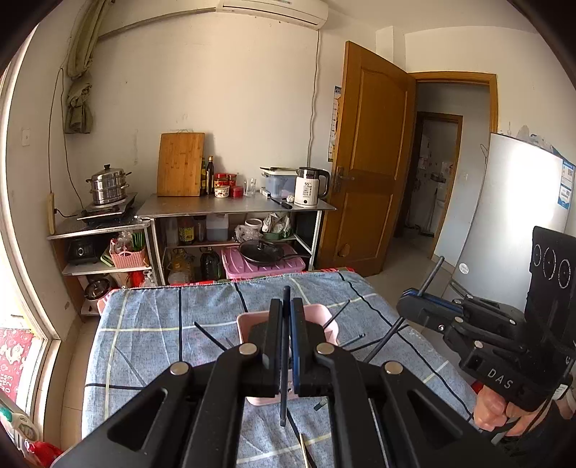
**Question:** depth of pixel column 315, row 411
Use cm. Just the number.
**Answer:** 30.0

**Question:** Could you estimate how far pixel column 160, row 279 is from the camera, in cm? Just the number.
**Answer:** 117.4

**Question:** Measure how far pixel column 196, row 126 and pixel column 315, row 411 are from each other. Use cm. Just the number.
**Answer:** 159.6

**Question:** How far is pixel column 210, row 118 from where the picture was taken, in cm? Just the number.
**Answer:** 126.6

